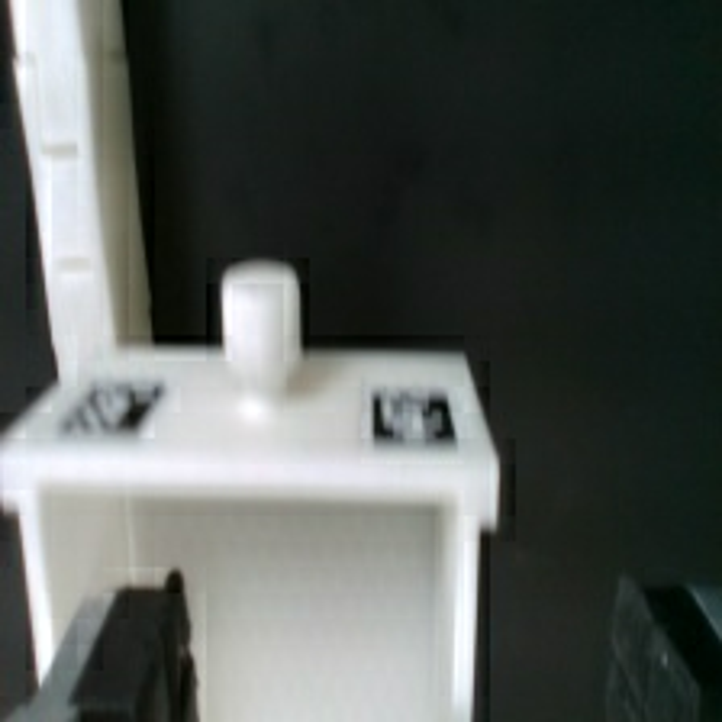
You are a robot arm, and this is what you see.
The camera is separated from the point at (520, 49) by 183mm.
From where the picture was taken, the point at (340, 581) is about 160mm away.
As the crow flies, the point at (672, 169) to the point at (520, 49) is 63mm.
Between the point at (140, 572) and the point at (514, 472), the one lying at greater depth is the point at (514, 472).
The z-distance from the camera to the point at (317, 278) is 198mm.
